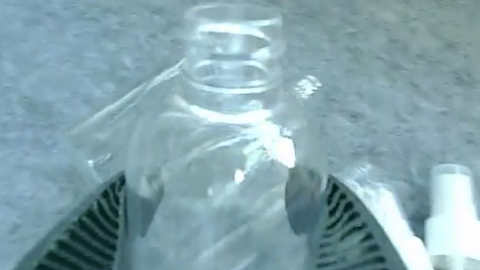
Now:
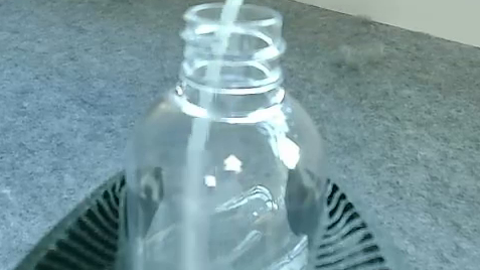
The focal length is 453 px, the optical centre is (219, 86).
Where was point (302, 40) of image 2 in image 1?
out of view
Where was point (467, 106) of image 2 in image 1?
out of view
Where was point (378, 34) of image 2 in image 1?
out of view
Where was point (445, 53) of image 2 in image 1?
out of view
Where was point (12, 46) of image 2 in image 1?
out of view
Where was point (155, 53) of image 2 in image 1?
out of view
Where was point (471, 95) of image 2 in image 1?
out of view
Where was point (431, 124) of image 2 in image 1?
out of view
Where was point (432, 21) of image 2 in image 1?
out of view
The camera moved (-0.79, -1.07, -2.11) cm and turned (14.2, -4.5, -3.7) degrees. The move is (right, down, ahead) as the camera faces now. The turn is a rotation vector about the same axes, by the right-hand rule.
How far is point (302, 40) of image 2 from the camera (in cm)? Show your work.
In image 1: out of view, so can't triangulate
Depth by eye: about 46.9 cm
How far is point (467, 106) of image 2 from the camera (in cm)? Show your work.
In image 1: out of view, so can't triangulate
Depth by eye: about 36.0 cm
